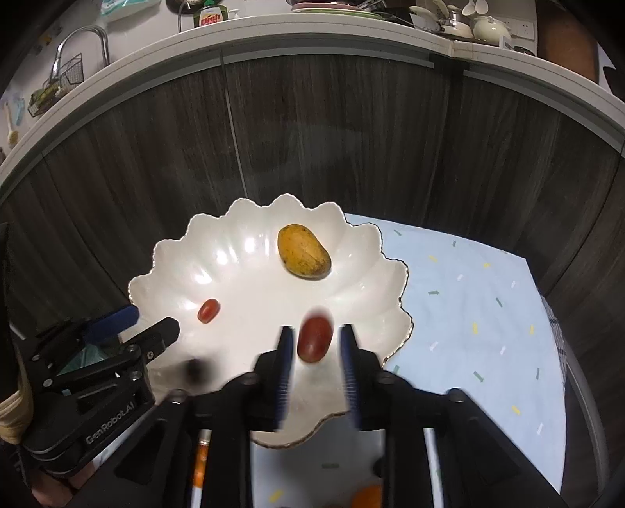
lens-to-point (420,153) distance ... 0.46 m
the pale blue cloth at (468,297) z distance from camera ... 0.26 m
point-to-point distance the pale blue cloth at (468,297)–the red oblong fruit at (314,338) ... 0.25 m
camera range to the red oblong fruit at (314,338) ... 0.11 m
